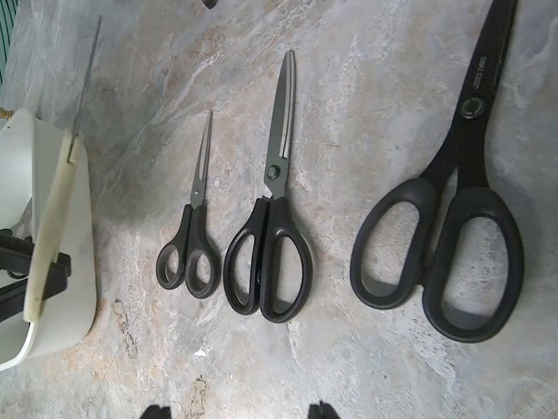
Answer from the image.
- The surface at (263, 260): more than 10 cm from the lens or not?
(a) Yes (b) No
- (a) Yes
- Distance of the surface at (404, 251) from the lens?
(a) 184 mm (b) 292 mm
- (a) 184 mm
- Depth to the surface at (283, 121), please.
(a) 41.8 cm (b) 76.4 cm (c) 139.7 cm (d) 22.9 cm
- (d) 22.9 cm
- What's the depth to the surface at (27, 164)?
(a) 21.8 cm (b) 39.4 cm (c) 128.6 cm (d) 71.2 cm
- (b) 39.4 cm
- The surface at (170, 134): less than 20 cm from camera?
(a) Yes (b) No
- (b) No
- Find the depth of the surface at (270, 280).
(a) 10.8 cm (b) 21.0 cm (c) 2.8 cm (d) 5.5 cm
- (b) 21.0 cm
